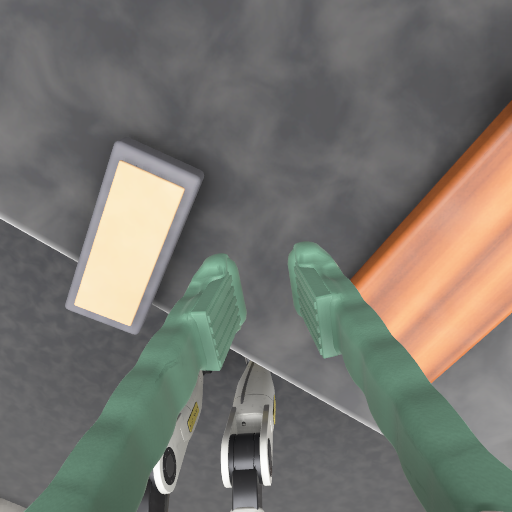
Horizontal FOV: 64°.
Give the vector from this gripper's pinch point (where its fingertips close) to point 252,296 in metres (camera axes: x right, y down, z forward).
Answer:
(-0.007, 0.021, 0.154)

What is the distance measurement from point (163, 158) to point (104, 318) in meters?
0.133

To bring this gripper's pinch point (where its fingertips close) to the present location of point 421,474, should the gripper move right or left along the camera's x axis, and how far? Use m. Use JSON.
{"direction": "right", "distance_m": 0.030}

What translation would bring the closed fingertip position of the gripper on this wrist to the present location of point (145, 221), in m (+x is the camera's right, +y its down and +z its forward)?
(-0.079, -0.035, 0.102)

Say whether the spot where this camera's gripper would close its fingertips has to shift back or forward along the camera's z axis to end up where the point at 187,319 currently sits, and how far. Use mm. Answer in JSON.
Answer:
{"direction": "back", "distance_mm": 38}

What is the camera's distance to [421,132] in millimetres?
273

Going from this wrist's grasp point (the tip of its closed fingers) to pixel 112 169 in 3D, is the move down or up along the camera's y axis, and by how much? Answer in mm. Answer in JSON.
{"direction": "up", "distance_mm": 68}

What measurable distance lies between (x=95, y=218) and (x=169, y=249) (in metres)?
0.054

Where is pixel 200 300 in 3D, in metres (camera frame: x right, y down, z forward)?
(-0.020, 0.016, 0.145)

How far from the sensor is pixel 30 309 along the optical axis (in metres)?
1.273

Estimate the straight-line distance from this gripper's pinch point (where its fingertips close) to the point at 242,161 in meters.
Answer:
0.133

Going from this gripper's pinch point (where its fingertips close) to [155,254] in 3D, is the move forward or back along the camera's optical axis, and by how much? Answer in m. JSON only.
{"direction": "forward", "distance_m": 0.112}

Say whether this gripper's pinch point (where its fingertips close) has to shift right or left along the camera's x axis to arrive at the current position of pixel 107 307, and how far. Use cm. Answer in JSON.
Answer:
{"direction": "left", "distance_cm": 11.6}

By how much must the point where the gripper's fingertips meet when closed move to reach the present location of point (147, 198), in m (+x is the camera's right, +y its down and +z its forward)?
(-0.076, -0.049, 0.095)

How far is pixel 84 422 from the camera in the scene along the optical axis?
4.824 ft

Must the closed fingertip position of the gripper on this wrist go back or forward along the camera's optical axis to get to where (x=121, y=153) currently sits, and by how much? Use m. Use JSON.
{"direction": "forward", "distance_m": 0.086}

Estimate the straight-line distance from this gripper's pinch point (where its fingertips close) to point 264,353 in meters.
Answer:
0.191

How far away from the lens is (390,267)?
291mm

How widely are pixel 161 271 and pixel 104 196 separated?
2.56 inches

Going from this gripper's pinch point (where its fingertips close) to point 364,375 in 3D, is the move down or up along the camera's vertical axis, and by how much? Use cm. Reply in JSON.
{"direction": "down", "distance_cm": 2.2}
